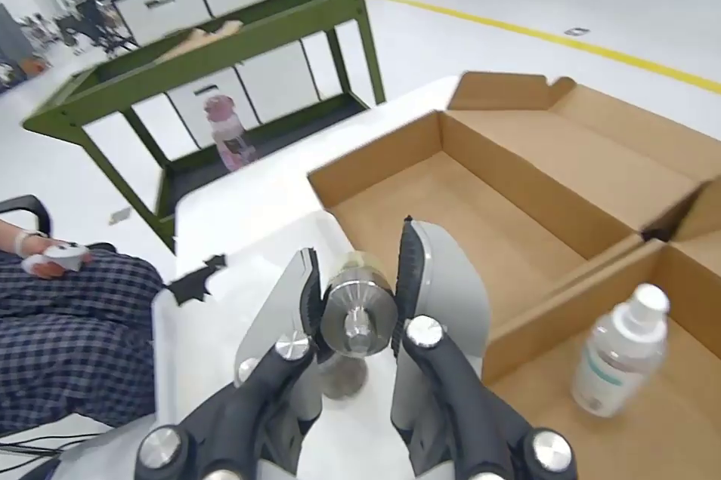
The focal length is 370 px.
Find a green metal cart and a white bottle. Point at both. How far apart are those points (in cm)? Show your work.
Green metal cart: at (218, 64), depth ≈ 72.0 cm
White bottle: at (617, 351), depth ≈ 19.9 cm
Difference in the image plane ≈ 61.0 cm
Depth difference = 72.0 − 19.9 = 52.1 cm
Straight-line distance = √(difference in the image plane² + depth difference²) = √(61.0² + 52.1²) = 80.2 cm
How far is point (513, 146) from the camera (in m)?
0.409
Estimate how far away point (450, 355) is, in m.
0.083
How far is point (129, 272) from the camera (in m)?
0.731
